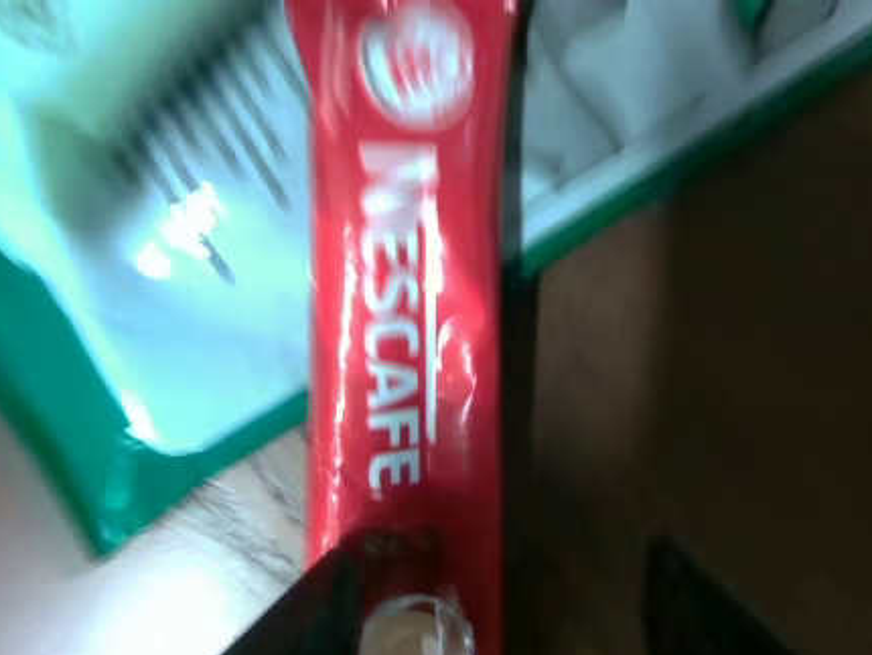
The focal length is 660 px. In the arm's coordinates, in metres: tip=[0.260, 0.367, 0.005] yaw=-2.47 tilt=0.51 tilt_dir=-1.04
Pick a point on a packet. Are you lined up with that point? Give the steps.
Packet: at (402, 57)
Going straight down, the gripper lands at: (486, 597)
Offset right in the picture ≈ -0.013 m
Offset up in the picture ≈ 0.074 m
Picture right, in the arm's axes = (cos(yaw), sin(yaw)) = (cos(-2.47), sin(-2.47)) = (-0.783, -0.622)
Picture up, in the arm's axes = (-sin(yaw), cos(yaw)) = (0.622, -0.783)
Move = offset right * picture right + offset up * picture up = -0.013 * (-0.783, -0.622) + 0.074 * (0.622, -0.783) = (0.056, -0.050) m
Target = tip + move = (0.260, 0.367) + (0.056, -0.050) = (0.316, 0.317) m
Length of the move = sqrt(0.056^2 + (-0.050)^2) = 0.075 m
Lined up (within 0.02 m)? 0.075 >= 0.02, so no
